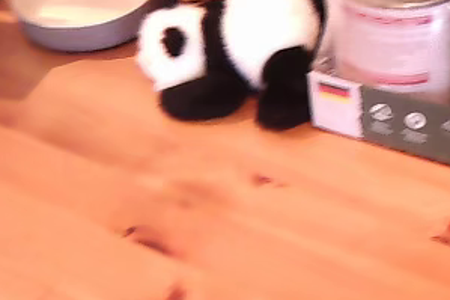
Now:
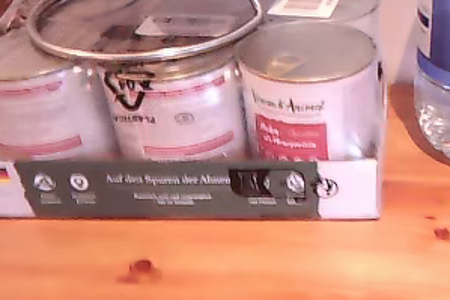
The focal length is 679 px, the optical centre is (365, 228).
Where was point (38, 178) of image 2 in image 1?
[377, 106]
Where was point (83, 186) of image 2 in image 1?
[418, 124]
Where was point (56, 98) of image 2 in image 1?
[421, 32]
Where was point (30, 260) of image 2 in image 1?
[352, 188]
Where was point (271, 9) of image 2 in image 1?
out of view
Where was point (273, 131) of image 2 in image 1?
out of view
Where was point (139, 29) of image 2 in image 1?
out of view
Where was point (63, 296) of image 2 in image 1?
[381, 240]
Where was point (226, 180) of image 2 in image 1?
out of view
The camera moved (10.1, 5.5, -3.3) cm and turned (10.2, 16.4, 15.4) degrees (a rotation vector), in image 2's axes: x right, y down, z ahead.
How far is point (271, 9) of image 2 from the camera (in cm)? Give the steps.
Match in image 1: out of view, so can't triangulate
Depth by eye ≈ 55.6 cm
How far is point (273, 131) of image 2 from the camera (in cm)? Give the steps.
Match in image 1: out of view, so can't triangulate
Depth by eye ≈ 48.9 cm
